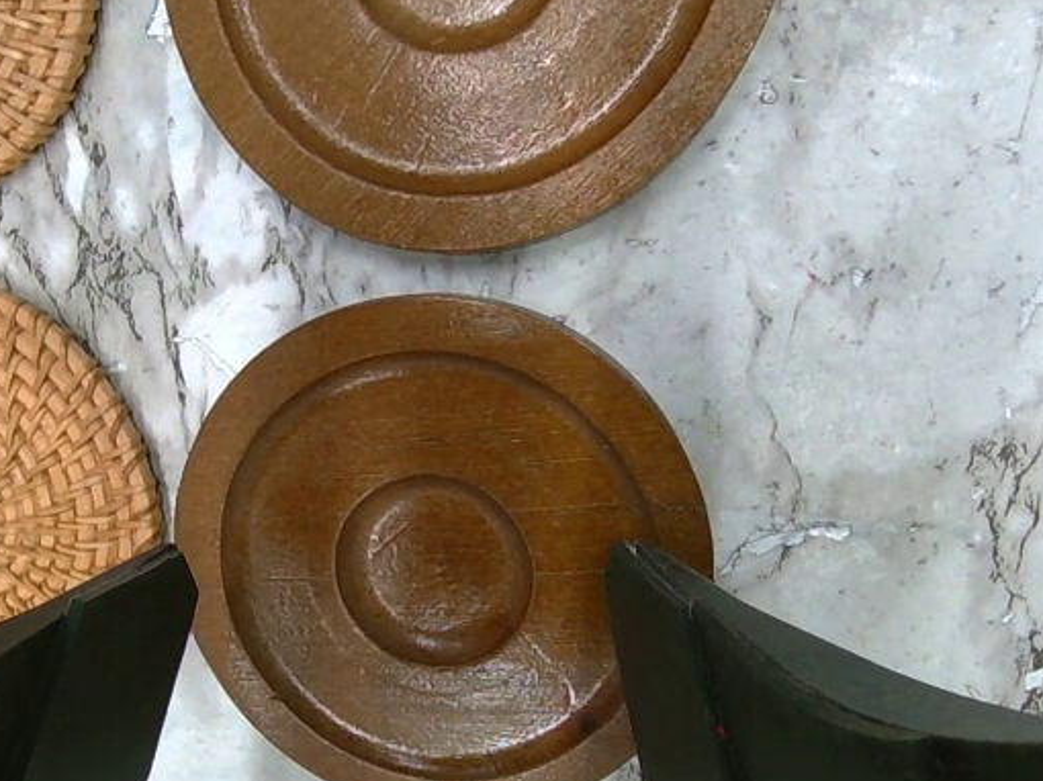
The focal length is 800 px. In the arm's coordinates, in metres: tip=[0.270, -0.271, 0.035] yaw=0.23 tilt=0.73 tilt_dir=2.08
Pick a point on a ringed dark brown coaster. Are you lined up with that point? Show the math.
Ringed dark brown coaster: at (414, 483)
Spot straight below the gripper: (414, 545)
Offset right in the picture ≈ 0.001 m
Offset up in the picture ≈ 0.012 m
Picture right, in the arm's axes = (cos(yaw), sin(yaw)) = (cos(0.23), sin(0.23)) = (0.974, 0.228)
Picture up, in the arm's axes = (-sin(yaw), cos(yaw)) = (-0.228, 0.974)
Move = offset right · picture right + offset up · picture up = 0.001 · (0.974, 0.228) + 0.012 · (-0.228, 0.974) = (-0.002, 0.012) m
Goal = tip + move = (0.270, -0.271) + (-0.002, 0.012) = (0.268, -0.259) m
Length of the move = √((-0.002)² + 0.012²) = 0.012 m
Lined up (within 0.02 m)? 0.012 < 0.02, so yes
